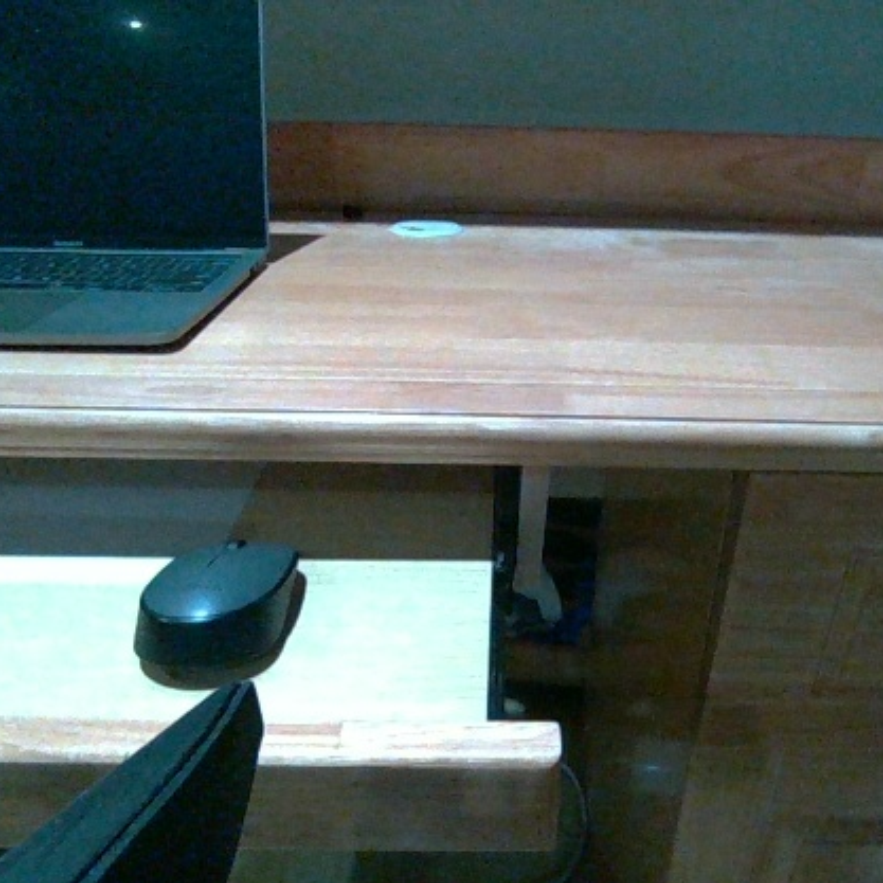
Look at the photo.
the mouse left or right of hand = Left
approach-axis distance from the fingertips to the mouse = 20 centimetres
